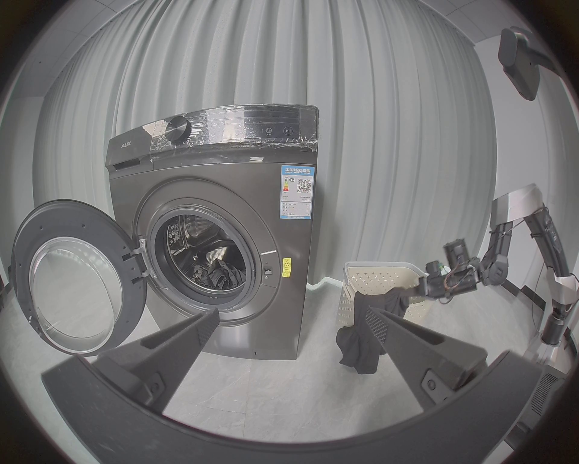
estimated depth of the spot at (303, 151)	28.9 cm
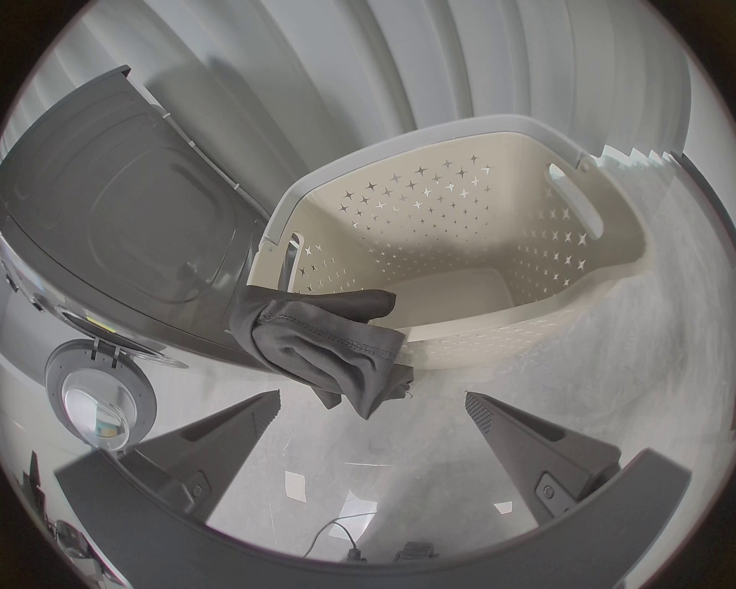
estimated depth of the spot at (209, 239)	32.8 cm
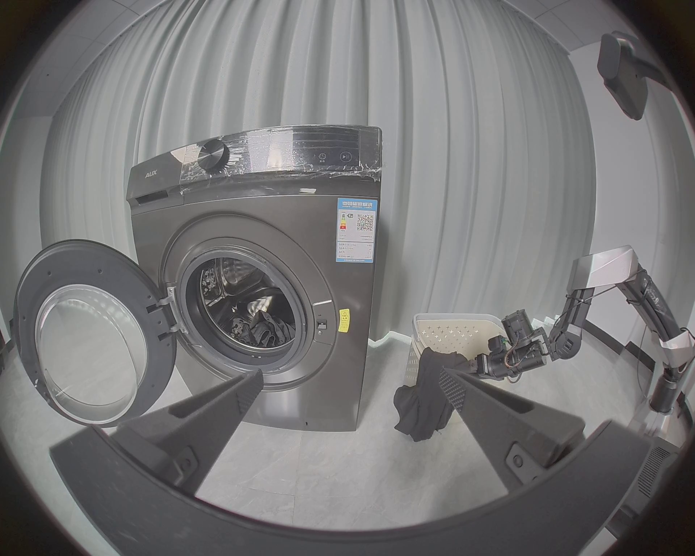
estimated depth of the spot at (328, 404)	47.6 cm
